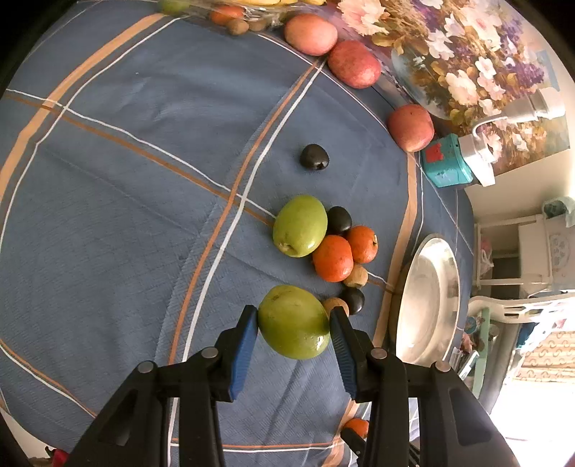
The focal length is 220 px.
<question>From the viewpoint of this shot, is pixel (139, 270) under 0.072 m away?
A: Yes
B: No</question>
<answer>B</answer>
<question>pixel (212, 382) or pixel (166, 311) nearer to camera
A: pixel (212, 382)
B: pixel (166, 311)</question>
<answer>A</answer>
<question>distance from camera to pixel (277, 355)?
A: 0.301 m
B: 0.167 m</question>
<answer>B</answer>
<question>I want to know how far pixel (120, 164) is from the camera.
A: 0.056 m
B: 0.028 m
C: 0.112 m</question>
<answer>C</answer>
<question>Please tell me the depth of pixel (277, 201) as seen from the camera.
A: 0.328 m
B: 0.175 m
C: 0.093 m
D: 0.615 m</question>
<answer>B</answer>
